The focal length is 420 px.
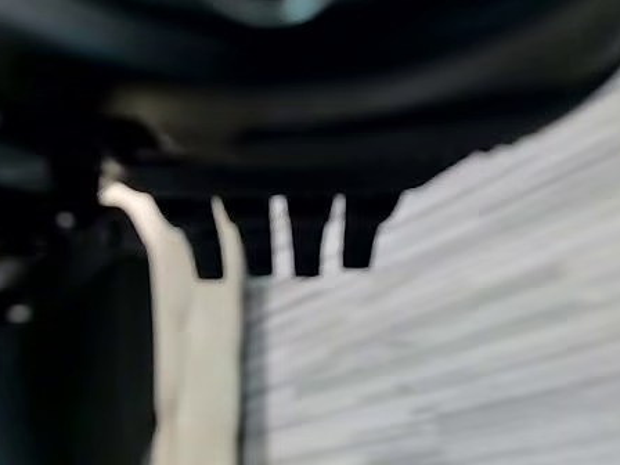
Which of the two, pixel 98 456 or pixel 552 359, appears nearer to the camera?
pixel 98 456

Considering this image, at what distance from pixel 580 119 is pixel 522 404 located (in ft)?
1.714

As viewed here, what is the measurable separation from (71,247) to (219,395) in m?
0.791

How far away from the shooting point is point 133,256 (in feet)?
0.284

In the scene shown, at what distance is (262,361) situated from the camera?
980 mm

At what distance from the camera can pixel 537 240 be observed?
28.57 inches

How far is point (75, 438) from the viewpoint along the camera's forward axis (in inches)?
2.84

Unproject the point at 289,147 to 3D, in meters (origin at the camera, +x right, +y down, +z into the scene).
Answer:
(-0.003, -0.013, 0.065)

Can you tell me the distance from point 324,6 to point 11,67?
0.038 m

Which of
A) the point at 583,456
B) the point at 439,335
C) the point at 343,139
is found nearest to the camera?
the point at 343,139

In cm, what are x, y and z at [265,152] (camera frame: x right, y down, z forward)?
(-0.7, -1.2, 6.5)

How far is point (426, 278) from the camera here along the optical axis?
2.694ft

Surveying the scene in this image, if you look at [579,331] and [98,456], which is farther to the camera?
[579,331]

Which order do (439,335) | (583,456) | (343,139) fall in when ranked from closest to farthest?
1. (343,139)
2. (583,456)
3. (439,335)

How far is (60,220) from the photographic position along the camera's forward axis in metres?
0.071

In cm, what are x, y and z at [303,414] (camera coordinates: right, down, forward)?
(-1.3, 37.8, 82.8)

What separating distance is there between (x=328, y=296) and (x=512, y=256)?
1.298 feet

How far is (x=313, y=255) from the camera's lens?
114mm

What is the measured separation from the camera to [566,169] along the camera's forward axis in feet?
2.493

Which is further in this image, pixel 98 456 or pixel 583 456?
pixel 583 456

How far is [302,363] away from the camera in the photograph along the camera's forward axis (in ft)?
2.958

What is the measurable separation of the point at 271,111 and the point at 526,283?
29.32 inches
